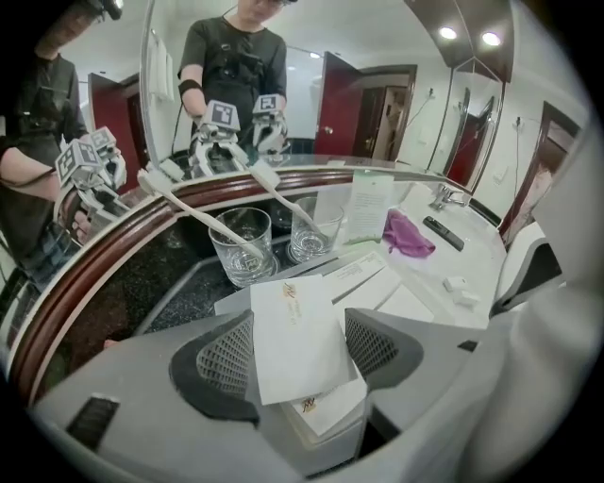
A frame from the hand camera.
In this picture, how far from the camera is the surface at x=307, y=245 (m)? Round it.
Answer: 0.24
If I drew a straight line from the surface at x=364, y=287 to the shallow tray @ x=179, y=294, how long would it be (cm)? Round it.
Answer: 26
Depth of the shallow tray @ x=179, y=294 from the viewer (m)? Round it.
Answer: 0.17
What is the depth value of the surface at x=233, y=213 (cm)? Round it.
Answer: 18
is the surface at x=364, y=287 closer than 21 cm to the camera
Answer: yes
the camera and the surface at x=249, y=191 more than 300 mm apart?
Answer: no
